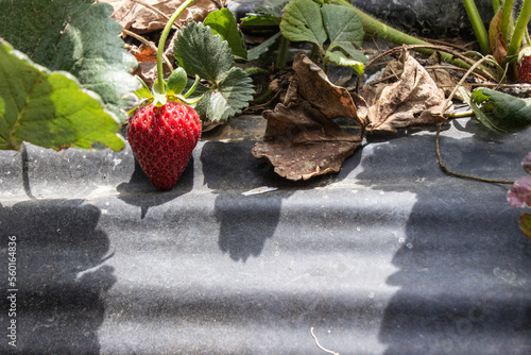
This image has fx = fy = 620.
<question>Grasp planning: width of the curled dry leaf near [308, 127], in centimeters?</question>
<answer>Around 5.1 centimeters, I'd say.</answer>
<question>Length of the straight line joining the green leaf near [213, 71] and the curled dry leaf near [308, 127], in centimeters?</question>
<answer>Somewhere around 5.4 centimeters.</answer>
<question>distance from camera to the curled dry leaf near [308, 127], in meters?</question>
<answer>It's 0.289 meters away.</answer>
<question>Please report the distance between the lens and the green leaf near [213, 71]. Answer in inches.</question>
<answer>Roughly 11.9 inches.</answer>
